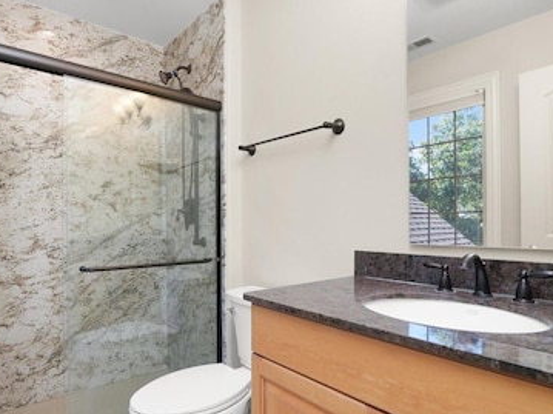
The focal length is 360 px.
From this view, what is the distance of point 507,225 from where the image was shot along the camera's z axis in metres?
1.11

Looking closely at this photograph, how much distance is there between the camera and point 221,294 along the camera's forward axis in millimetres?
2125

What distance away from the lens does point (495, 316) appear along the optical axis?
0.95 metres

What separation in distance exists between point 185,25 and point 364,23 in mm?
1455

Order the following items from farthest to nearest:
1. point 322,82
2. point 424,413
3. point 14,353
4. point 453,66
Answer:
point 14,353 → point 322,82 → point 453,66 → point 424,413

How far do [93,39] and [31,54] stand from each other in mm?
1105

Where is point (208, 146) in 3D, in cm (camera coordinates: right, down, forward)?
(-40, -35, 216)

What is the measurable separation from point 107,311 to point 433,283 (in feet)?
5.04

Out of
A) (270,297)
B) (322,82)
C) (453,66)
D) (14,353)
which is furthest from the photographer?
(14,353)

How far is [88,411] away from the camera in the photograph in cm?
169

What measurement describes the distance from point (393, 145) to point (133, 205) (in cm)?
132

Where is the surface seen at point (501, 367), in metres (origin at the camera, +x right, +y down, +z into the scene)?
(0.36, 0.26, 0.57)

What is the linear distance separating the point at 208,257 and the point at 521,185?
1573 millimetres

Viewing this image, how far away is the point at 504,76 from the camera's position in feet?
3.75

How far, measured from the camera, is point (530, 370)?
53 centimetres

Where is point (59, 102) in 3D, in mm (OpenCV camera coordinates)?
(-1388, -656, 2341)

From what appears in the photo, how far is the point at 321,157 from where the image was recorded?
1655 millimetres

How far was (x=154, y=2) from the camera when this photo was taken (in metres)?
2.23

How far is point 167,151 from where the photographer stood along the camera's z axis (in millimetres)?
2039

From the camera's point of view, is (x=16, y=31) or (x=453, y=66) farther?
(x=16, y=31)

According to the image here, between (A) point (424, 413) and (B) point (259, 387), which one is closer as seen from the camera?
(A) point (424, 413)

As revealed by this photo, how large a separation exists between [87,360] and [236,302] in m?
0.78

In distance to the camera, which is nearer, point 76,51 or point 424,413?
point 424,413
